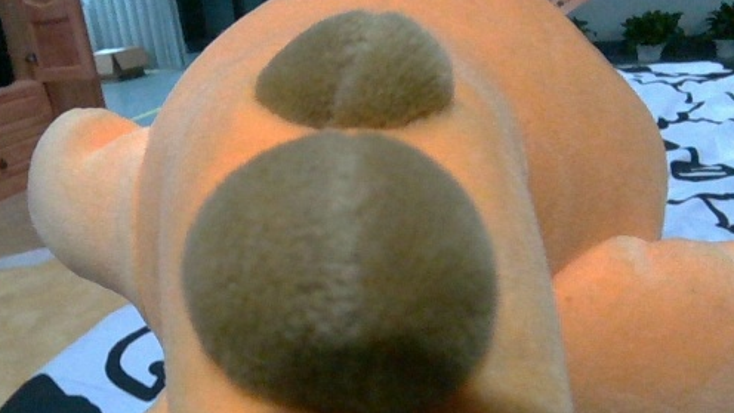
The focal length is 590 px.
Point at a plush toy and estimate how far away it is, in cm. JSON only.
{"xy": [385, 212], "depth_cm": 5.5}
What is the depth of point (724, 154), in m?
0.737
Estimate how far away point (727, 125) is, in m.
0.832
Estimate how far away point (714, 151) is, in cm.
75.1
